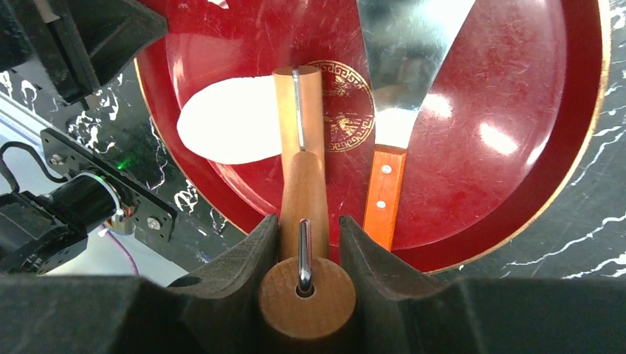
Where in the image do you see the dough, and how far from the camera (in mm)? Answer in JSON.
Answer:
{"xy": [228, 122], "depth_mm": 263}

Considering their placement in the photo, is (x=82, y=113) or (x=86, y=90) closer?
(x=86, y=90)

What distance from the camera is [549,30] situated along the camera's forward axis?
16.3 centimetres

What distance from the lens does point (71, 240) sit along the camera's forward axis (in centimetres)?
33.7

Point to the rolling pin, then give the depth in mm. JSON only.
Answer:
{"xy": [299, 110], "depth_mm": 195}

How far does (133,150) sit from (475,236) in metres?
0.35

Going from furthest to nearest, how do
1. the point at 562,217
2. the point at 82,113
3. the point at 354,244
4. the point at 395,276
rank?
the point at 82,113 > the point at 562,217 > the point at 354,244 > the point at 395,276

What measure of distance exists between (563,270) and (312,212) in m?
0.22

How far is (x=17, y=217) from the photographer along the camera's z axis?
0.30 m

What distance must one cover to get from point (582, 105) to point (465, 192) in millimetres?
87

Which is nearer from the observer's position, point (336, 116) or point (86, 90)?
point (86, 90)

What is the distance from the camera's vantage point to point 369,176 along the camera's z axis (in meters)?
0.24

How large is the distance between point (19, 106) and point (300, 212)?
44.9cm

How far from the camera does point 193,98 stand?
26.3cm

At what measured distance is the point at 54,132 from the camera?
39.1 cm

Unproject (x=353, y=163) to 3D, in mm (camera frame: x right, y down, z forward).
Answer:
(31, -13, 252)

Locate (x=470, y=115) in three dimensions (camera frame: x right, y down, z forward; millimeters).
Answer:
(99, -41, 200)

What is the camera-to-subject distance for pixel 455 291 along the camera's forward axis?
0.03m

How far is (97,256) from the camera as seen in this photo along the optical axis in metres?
0.55
